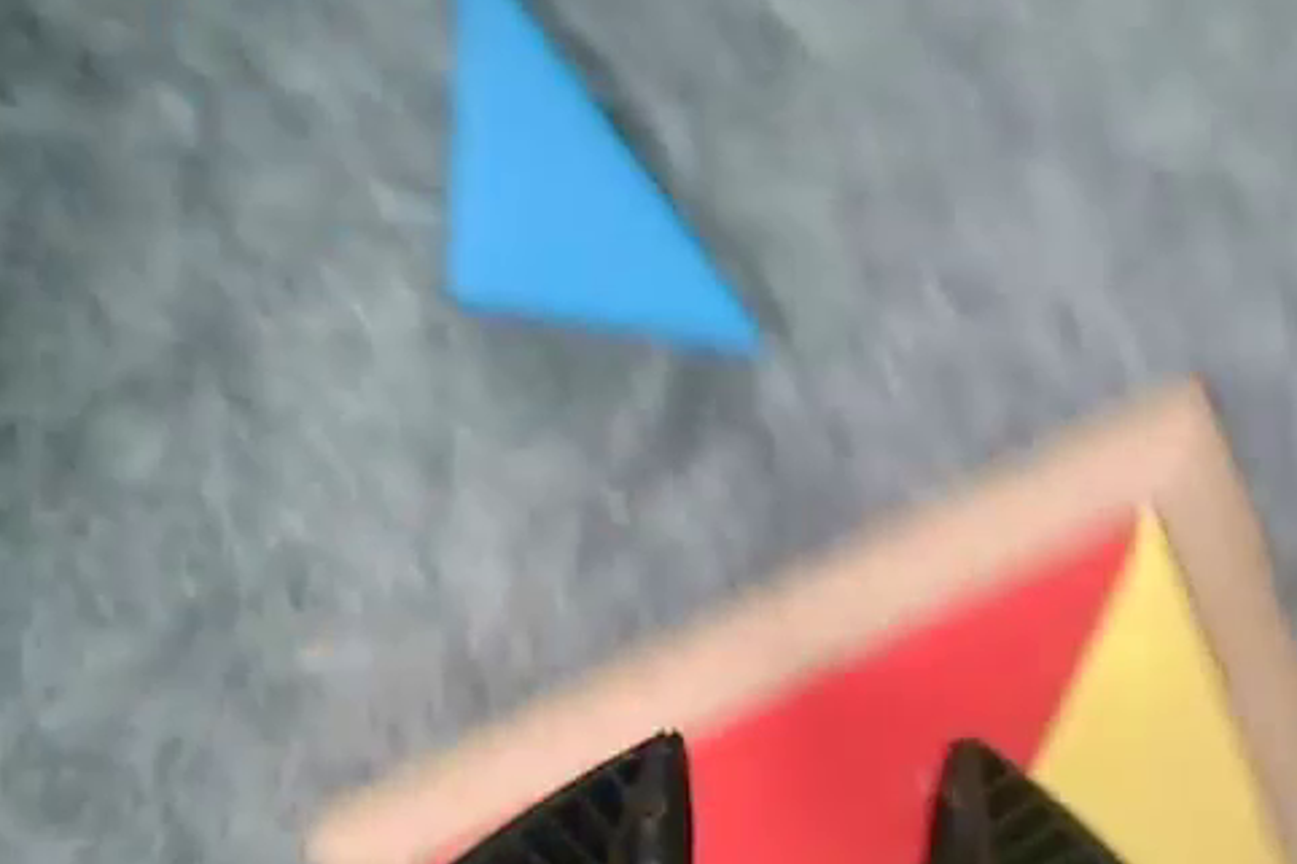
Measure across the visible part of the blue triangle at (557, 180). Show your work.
Actual span ≈ 2.4 cm
Edges: (447, 261), (621, 133)
Span in pixels = √((621 − 447)² + (261 − 133)²) = 216 px
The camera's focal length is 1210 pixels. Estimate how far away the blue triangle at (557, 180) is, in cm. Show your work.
Distance = focal length × actual span / span in pixels = 1210 × 2.4 / 216 = 13.4 cm
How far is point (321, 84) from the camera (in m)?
0.131
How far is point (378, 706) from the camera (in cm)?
15.9
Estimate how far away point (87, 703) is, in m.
0.156
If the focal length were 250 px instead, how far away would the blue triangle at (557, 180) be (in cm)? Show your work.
Distance = focal length × actual span / span in pixels = 250 × 2.4 / 216 = 2.8 cm
